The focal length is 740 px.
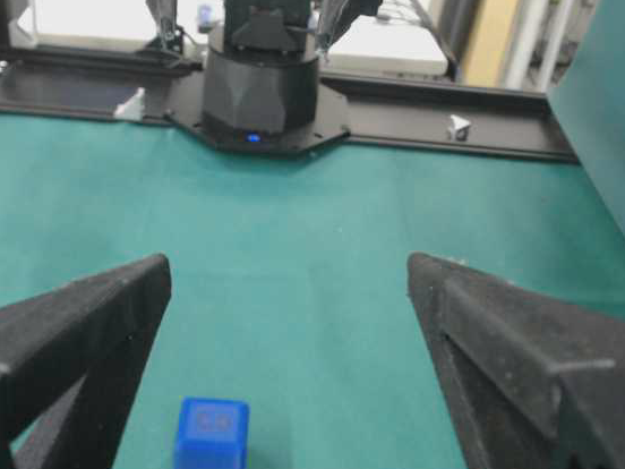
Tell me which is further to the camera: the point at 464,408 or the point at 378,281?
the point at 378,281

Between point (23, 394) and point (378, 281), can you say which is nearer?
point (23, 394)

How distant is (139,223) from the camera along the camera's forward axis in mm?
618

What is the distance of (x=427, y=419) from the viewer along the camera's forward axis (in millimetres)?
493

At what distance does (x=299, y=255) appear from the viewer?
616mm

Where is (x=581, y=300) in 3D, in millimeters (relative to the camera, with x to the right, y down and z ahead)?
(224, 55, 615)

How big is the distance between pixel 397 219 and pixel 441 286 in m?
0.546

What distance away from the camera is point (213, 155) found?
72.0 centimetres

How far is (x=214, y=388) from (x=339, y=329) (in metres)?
0.112

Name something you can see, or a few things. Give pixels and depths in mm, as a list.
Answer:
- block (212,442): 400 mm

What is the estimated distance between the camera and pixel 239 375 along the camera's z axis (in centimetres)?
49.8

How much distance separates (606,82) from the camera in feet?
2.458

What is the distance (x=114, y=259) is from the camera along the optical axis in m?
0.575

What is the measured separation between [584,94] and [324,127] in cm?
28.5

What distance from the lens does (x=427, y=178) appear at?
0.733 metres

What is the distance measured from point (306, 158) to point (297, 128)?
0.031m

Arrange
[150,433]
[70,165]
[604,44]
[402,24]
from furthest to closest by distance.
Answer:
[402,24], [604,44], [70,165], [150,433]

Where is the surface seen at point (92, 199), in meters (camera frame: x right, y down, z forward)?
(-0.191, -0.030, 0.634)
